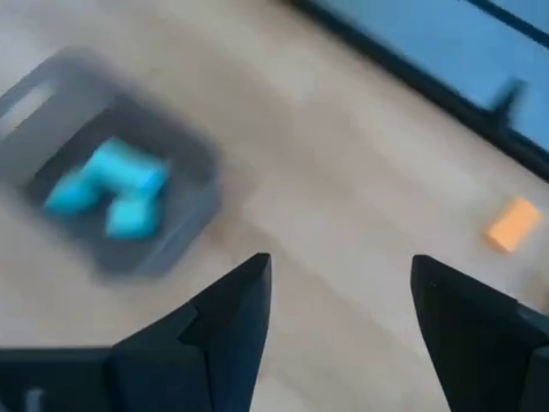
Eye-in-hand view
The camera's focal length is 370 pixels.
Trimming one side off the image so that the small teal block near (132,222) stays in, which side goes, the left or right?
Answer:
right
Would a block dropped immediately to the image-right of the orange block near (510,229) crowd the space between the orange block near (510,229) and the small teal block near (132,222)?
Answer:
no
